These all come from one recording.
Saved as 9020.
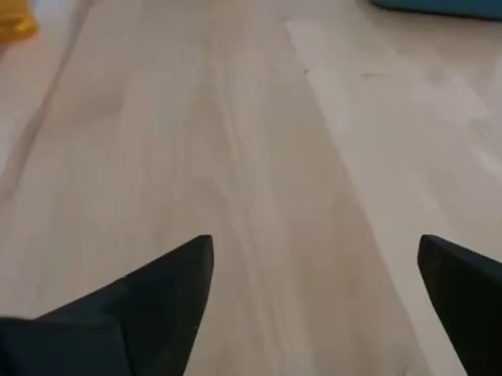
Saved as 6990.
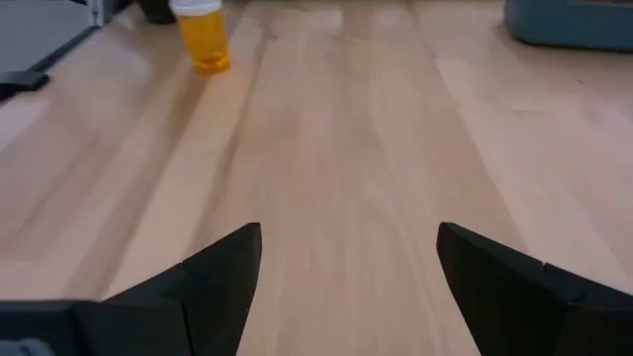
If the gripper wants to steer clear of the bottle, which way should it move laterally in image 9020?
right
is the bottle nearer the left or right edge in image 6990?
left
